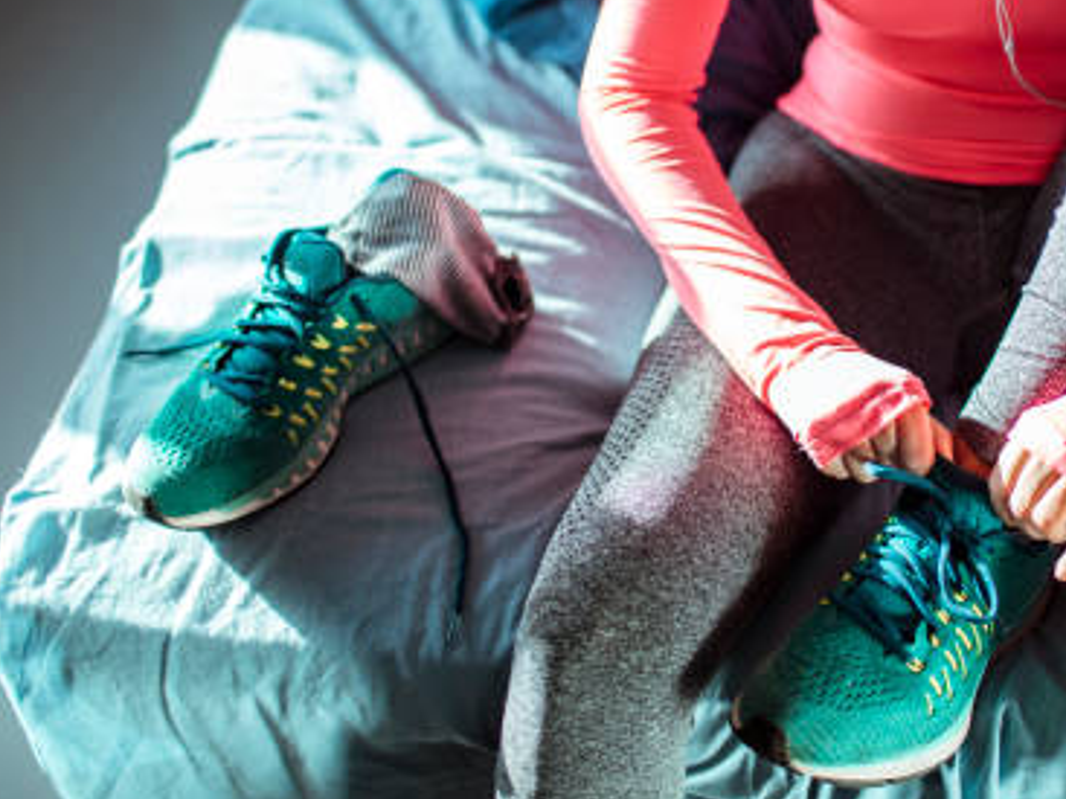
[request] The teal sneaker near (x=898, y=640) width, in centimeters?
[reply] 10.5 cm
